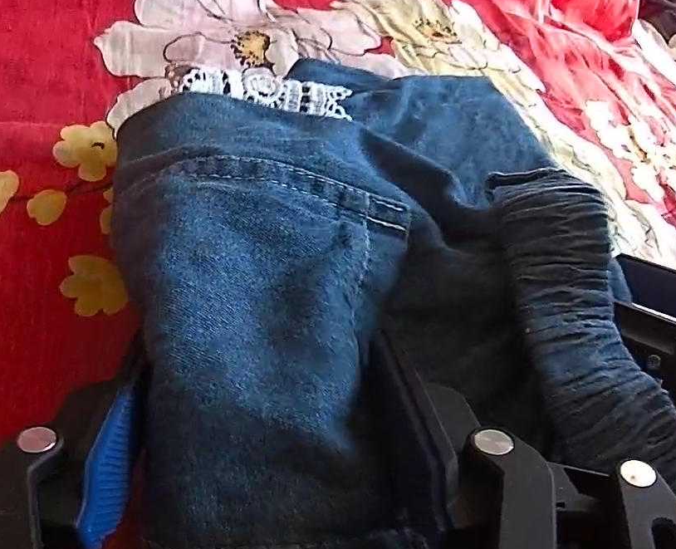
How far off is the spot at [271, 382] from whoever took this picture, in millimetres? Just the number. 95
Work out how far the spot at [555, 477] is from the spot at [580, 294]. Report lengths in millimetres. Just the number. 61
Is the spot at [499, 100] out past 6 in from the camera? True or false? True
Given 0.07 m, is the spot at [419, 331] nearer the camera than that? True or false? False
